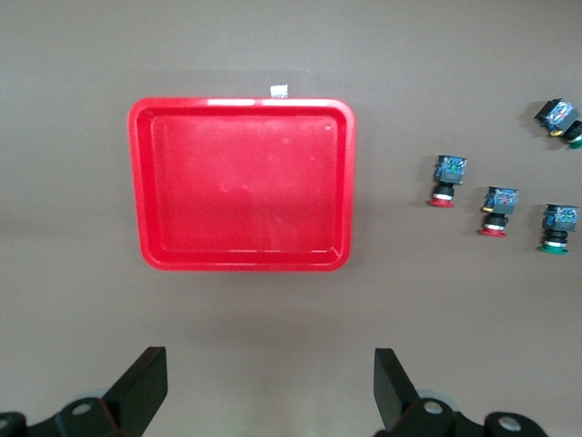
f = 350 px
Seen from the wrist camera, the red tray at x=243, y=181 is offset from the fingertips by 7.0 centimeters to the left.
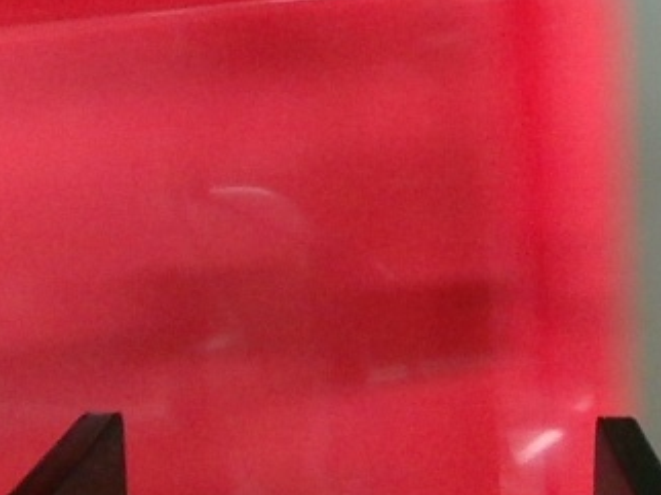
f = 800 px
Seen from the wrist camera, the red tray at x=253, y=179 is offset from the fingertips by 3.3 centimeters to the left.
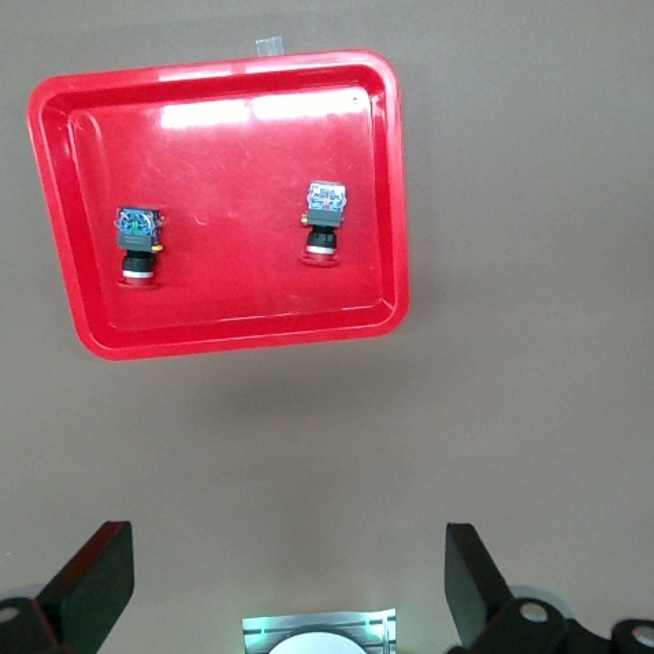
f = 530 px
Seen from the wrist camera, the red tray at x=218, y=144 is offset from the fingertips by 9.1 centimeters to the left.
